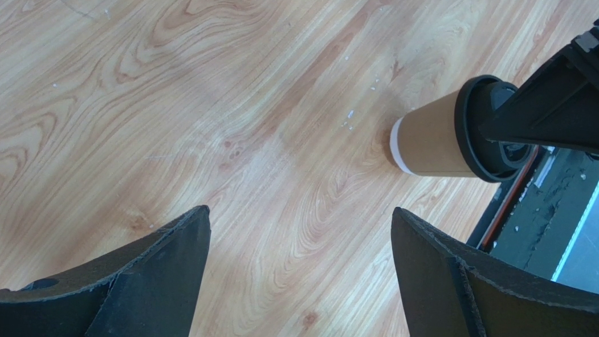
How do point x=190, y=267 and point x=333, y=287 compare, which is closer to the camera? Point x=190, y=267
How far away from the viewer does point x=88, y=13 sit? Round it. Say it as you would aloud. Twenty-seven centimetres
Could you work out the distance between point x=333, y=287 and point x=70, y=267? Round it. Say it as you would aloud. Twenty-two centimetres
Which is the more faraway one, point x=70, y=267 or point x=309, y=48? Point x=309, y=48
Looking at this photo, what's the depth of point x=515, y=212? Round it. Say it as you would aloud. Forty-seven centimetres
Could you estimate how far point x=230, y=132 is from the camera? Round it. Say it as you would aloud. Thirty-one centimetres
